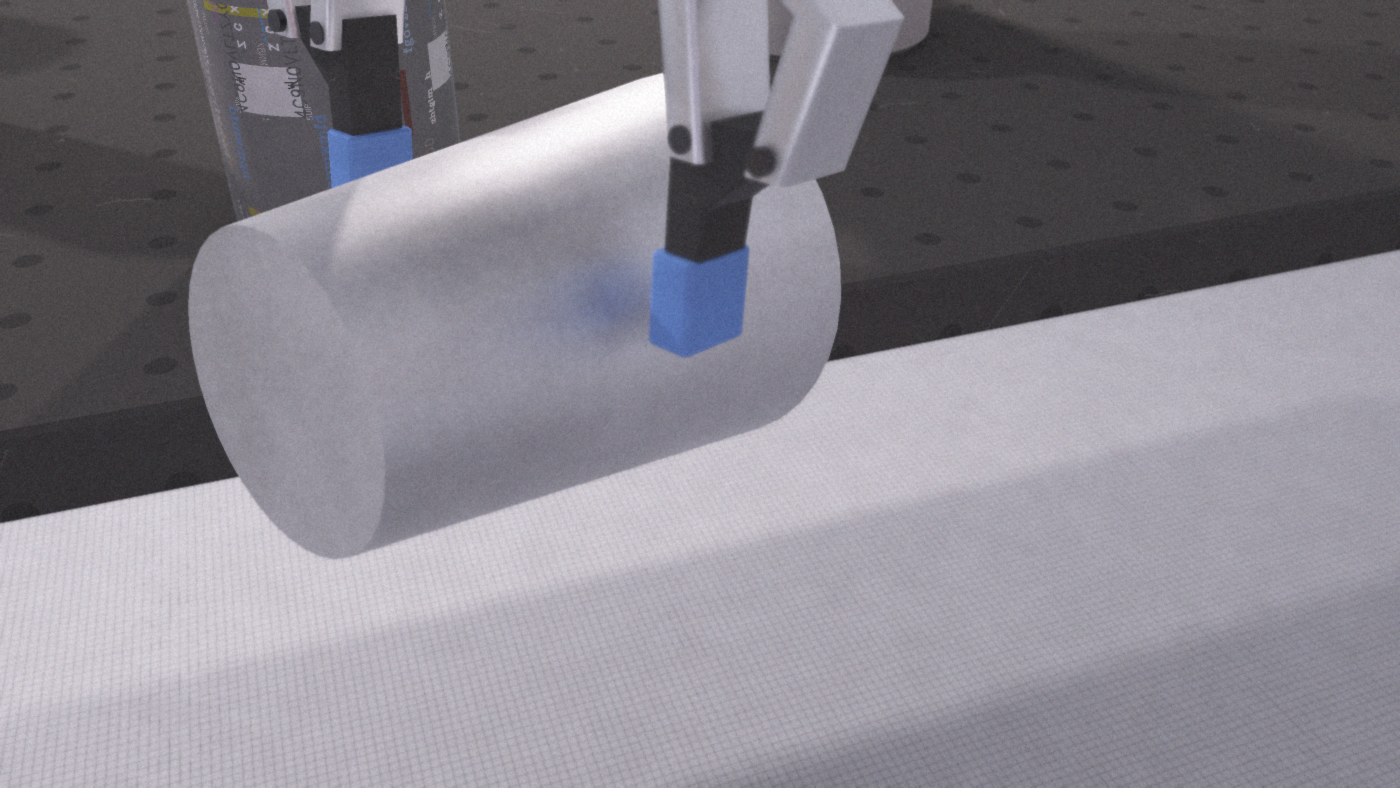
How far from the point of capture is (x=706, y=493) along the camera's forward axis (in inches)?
68.20

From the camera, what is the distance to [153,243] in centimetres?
40.7

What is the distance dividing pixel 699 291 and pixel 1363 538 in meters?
1.768

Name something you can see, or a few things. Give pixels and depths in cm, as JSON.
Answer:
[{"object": "cup", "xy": [489, 328], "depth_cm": 18.7}]

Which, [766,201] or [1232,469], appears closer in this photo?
[766,201]

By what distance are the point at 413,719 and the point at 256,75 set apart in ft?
3.742

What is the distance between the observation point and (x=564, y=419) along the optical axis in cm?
20.1

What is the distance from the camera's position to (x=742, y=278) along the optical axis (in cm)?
19.6

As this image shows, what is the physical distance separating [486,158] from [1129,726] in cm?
136.2

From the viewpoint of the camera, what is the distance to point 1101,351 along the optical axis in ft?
6.828

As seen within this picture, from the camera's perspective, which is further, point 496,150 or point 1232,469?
point 1232,469

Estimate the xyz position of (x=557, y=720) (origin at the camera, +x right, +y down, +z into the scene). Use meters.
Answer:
(-0.168, 0.384, 1.375)

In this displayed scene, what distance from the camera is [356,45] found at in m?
0.231

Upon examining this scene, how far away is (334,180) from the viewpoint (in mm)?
244

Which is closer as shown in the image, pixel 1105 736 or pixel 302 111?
pixel 302 111

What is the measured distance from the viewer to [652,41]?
60.5cm

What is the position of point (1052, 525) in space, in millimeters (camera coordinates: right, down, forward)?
(507, 189, 1681)

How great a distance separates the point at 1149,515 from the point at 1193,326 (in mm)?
604
